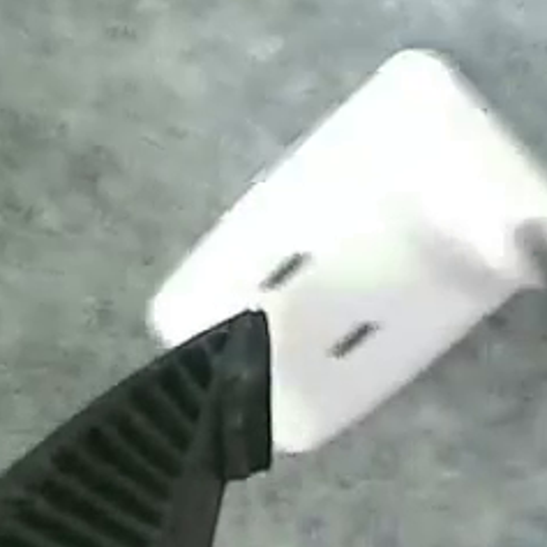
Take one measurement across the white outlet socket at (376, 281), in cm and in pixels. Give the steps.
True size ≈ 3.6 cm
Edge pixels: (272, 165), (441, 354)
Size in pixels = √((441 − 272)² + (354 − 165)²) = 254 px
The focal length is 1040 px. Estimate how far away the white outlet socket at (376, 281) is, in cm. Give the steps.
Depth = focal length × true size ÷ size in pixels = 1040 × 3.6 ÷ 254 = 14.7 cm
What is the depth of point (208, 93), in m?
0.14
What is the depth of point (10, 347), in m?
0.15
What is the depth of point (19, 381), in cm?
15.2
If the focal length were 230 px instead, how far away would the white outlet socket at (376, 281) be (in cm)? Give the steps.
Depth = focal length × true size ÷ size in pixels = 230 × 3.6 ÷ 254 = 3.3 cm
